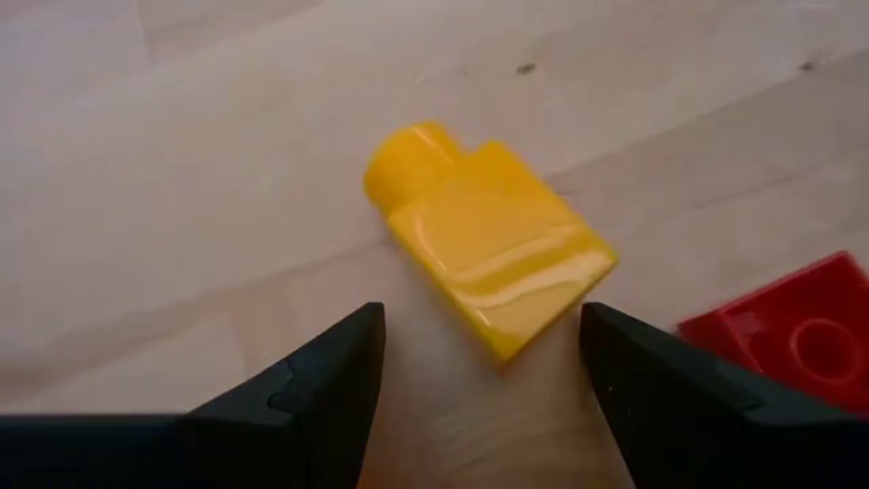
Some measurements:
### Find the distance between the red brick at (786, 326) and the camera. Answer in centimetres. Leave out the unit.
9.3

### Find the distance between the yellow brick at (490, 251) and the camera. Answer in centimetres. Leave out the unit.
8.6

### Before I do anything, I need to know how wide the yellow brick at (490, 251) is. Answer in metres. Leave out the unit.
0.030

